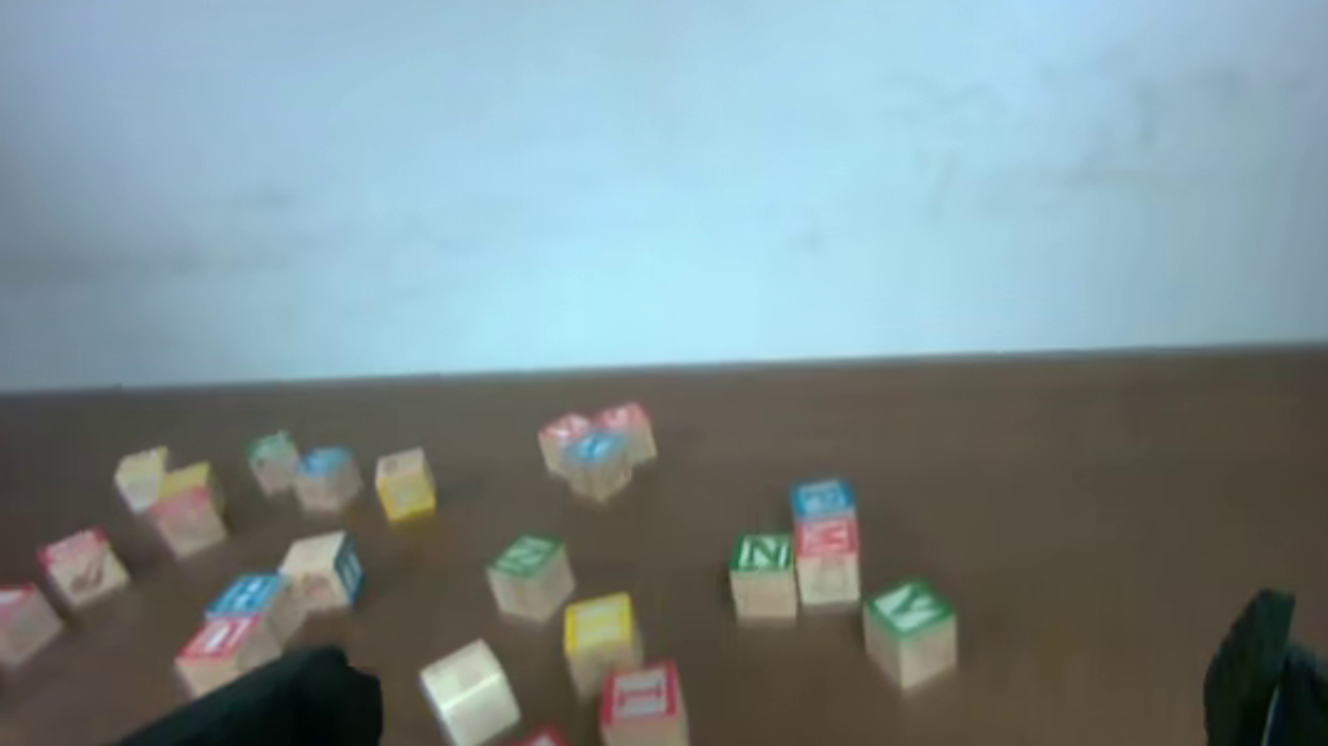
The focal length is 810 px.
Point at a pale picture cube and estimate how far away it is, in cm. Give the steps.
Location: (468, 692)
Edge pixels: (450, 657), (491, 739)
Size in pixels = sqrt((491 - 450)**2 + (739 - 657)**2) = 92 px
Real size ~ 4.1 cm
Distance from the camera = focal length * real size / size in pixels = 810 * 4.1 / 92 = 36.1 cm
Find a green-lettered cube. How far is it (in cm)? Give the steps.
Location: (762, 558)
Edge pixels: (763, 535), (763, 617)
Size in pixels = 617 - 535 = 82 px
Real size ~ 4.0 cm
Distance from the camera = focal length * real size / size in pixels = 810 * 4.0 / 82 = 39.5 cm
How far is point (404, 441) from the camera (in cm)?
63.4
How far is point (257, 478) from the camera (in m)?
0.606
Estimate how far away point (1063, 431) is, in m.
0.526
